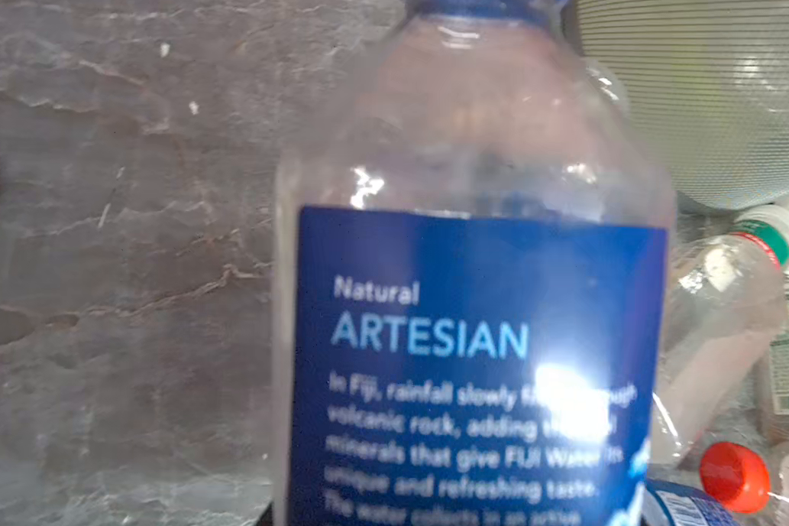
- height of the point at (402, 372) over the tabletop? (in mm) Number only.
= 180
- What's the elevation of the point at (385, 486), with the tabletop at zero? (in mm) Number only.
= 175
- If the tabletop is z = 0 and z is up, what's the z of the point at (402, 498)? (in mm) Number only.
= 175
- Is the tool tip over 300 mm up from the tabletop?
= nope
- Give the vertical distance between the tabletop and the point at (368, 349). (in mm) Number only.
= 178
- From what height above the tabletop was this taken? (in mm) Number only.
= 236
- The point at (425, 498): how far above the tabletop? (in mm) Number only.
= 177
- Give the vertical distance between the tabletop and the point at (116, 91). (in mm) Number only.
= 0
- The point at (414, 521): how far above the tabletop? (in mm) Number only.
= 175
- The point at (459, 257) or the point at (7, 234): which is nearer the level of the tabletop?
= point at (7, 234)
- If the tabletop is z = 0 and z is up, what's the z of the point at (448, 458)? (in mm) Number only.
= 179
